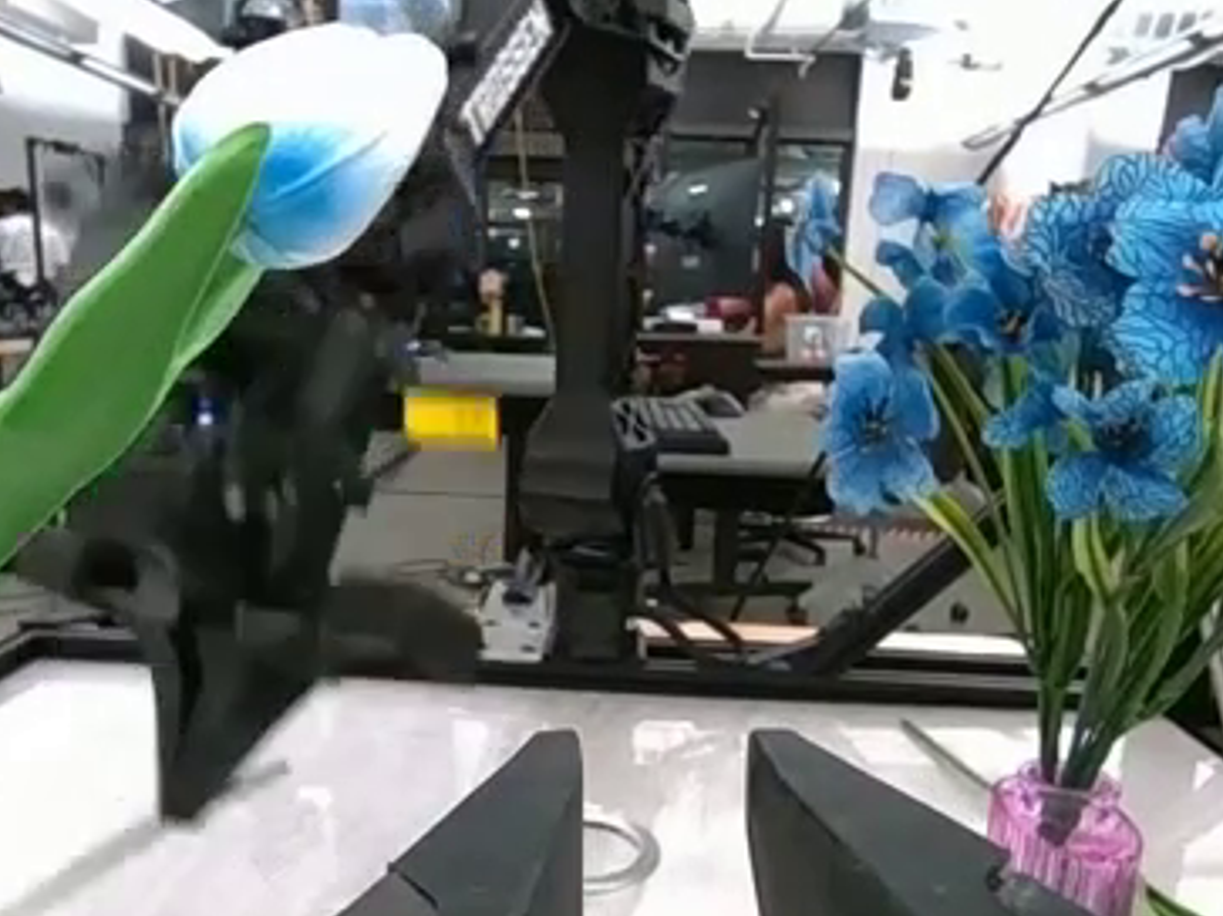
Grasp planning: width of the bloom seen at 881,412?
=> 26 mm.
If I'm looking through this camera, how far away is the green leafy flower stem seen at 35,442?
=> 147 mm.
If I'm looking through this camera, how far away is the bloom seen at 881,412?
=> 255 mm.
